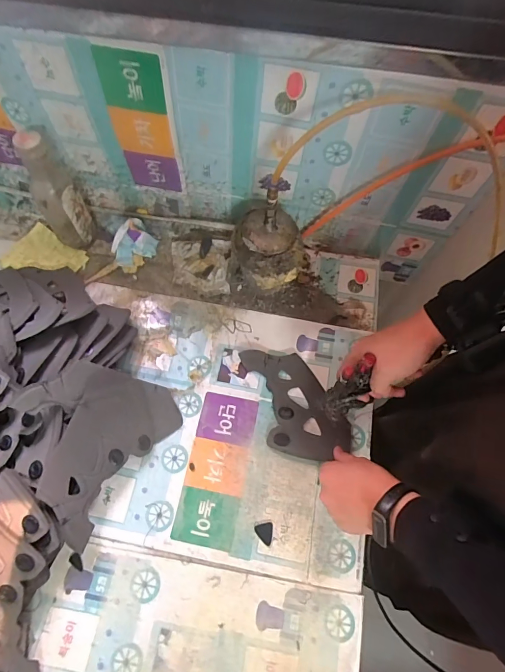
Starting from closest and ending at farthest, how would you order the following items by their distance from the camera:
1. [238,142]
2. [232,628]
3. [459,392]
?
[459,392], [232,628], [238,142]

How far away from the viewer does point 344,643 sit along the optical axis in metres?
0.461

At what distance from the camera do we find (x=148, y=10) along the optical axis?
0.427m

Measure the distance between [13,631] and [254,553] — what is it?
31.1 cm

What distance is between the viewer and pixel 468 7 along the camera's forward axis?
1.212 ft

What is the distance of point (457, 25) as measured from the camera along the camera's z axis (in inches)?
15.06

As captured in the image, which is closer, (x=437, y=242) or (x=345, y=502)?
(x=345, y=502)

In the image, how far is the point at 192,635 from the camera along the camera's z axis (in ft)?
1.520

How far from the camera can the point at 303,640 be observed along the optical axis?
0.460m

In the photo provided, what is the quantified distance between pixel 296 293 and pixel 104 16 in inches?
17.58

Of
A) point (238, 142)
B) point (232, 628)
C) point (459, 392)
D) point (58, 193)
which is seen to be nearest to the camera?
point (459, 392)

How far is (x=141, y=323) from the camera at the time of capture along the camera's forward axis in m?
0.638

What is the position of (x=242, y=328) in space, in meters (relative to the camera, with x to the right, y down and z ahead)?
(-0.017, -0.013, 0.640)

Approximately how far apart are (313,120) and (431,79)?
5.53 inches

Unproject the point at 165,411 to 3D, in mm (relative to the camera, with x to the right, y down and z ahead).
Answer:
(-134, 116, 560)

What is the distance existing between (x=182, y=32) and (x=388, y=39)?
9.16 inches

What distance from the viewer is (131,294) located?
26.19 inches

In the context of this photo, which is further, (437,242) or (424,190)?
(437,242)

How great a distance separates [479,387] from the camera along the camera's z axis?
0.393m

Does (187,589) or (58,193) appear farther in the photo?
(58,193)

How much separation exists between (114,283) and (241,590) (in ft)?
1.761

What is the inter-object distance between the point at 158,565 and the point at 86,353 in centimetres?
31.9

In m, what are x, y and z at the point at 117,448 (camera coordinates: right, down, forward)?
(-0.194, 0.161, 0.520)
